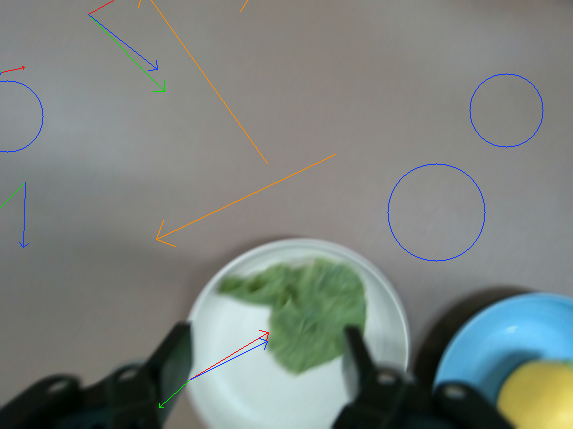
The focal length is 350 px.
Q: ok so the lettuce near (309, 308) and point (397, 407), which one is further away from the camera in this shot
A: lettuce near (309, 308)
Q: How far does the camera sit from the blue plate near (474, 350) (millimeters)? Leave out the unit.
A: 314
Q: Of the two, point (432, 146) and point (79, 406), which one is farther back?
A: point (432, 146)
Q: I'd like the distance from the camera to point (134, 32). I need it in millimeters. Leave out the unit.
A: 302
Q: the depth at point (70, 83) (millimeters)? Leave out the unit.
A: 299
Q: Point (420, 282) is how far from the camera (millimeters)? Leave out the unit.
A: 326
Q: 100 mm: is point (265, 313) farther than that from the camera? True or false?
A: True.
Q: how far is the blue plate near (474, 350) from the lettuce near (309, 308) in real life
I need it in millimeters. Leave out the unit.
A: 158
